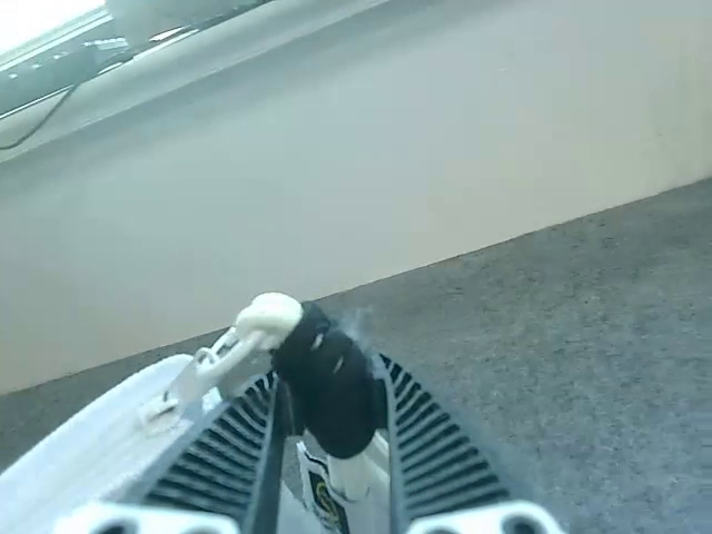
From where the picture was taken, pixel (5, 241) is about 0.564 meters away.
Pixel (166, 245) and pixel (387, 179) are 0.265 meters apart.
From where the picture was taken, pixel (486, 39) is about 0.510 meters away.
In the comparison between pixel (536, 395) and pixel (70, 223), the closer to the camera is pixel (536, 395).
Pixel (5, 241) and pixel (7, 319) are 0.108 meters apart.
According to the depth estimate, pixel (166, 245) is 0.578 meters from the camera.
